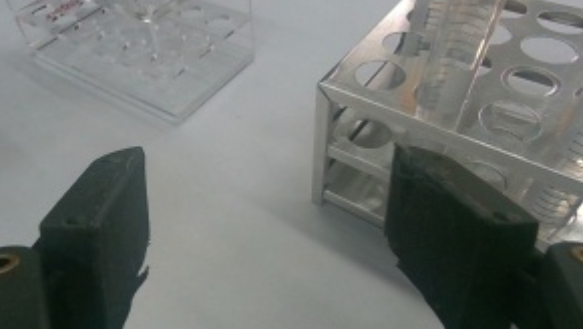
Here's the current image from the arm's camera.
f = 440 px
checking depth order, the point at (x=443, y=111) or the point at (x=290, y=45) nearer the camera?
the point at (x=443, y=111)
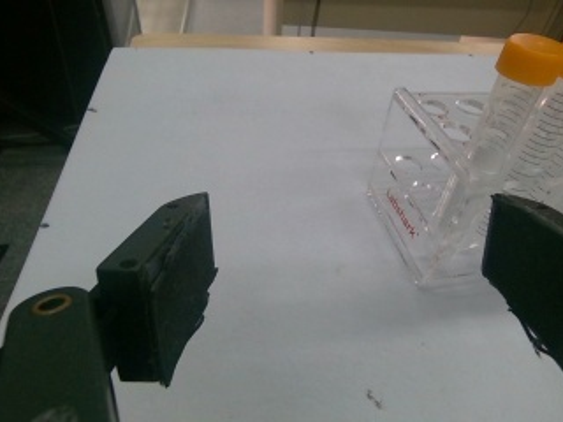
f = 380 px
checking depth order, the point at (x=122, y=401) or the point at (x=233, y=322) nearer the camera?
the point at (x=122, y=401)
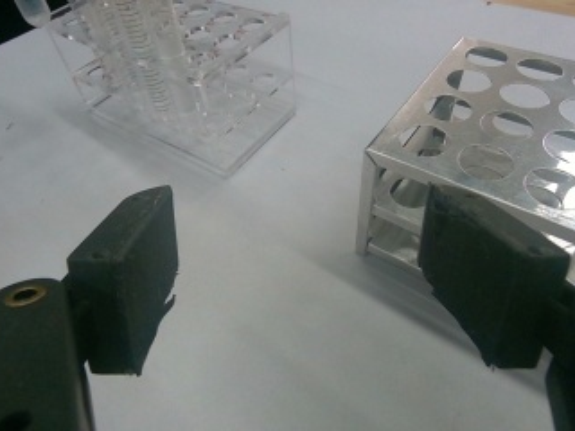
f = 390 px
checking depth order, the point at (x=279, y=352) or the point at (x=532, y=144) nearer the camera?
the point at (x=532, y=144)
